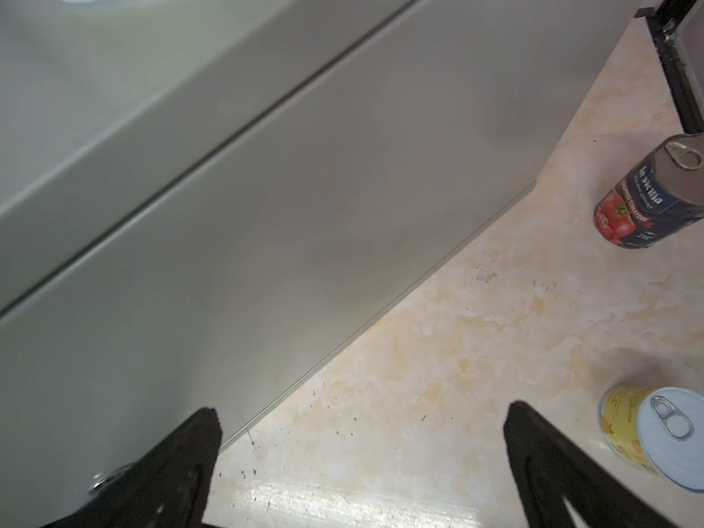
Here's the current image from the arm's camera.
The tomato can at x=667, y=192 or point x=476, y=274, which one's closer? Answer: tomato can at x=667, y=192
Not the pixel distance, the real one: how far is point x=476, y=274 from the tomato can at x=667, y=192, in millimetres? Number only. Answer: 192
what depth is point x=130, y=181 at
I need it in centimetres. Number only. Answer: 8.0
